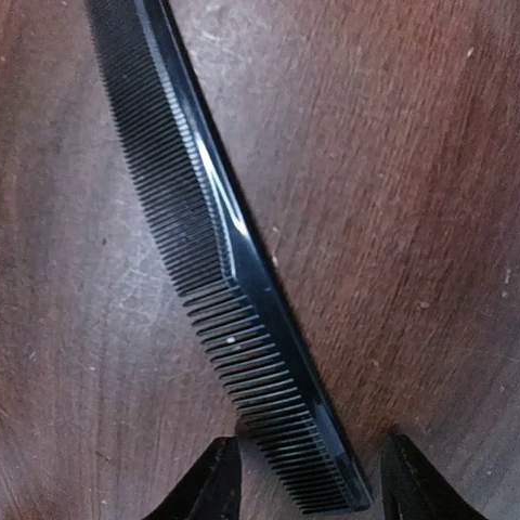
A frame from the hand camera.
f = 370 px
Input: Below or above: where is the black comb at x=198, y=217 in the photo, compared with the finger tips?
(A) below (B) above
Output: (B) above
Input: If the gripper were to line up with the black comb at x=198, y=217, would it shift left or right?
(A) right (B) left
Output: (B) left
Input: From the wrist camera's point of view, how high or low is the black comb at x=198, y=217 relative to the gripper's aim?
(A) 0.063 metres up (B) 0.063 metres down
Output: (A) 0.063 metres up
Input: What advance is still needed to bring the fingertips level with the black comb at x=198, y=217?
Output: 0.016 metres
